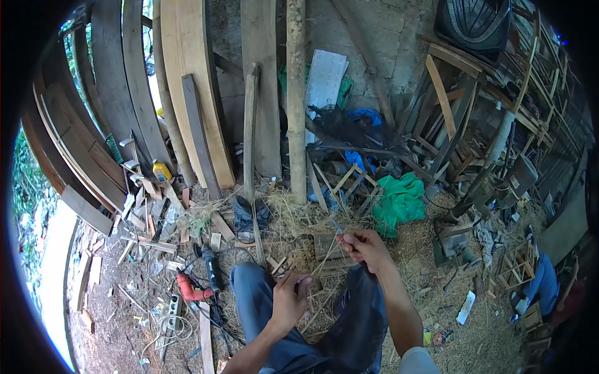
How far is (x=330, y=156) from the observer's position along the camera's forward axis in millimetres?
1394

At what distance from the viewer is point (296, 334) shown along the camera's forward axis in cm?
44.0

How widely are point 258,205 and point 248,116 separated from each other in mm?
481

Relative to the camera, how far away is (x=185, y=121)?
799 millimetres

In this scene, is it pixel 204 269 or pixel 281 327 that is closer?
pixel 281 327

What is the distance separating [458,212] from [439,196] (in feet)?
1.12

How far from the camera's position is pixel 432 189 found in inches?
46.26

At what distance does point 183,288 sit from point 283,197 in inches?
29.01

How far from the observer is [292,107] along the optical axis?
2.599 feet

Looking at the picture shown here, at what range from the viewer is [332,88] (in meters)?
1.10

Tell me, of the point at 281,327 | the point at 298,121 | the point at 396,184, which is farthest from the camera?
the point at 396,184

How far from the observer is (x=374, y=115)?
4.432ft

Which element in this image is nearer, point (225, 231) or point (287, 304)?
point (287, 304)

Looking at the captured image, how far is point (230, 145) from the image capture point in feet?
3.79

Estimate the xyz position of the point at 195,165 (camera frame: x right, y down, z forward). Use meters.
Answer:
(-0.647, -0.158, 0.982)

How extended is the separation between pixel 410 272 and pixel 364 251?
0.74 meters

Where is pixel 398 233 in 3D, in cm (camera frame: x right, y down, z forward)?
(51.9, 23.5, 98.9)

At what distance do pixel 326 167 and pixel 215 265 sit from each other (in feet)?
2.95

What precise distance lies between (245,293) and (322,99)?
1.13 metres

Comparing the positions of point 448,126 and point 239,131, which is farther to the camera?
point 239,131

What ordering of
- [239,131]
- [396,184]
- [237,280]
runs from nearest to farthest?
[237,280]
[396,184]
[239,131]

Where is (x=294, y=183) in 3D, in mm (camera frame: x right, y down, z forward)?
(-62, -49, 1000)

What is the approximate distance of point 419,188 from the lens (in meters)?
0.92
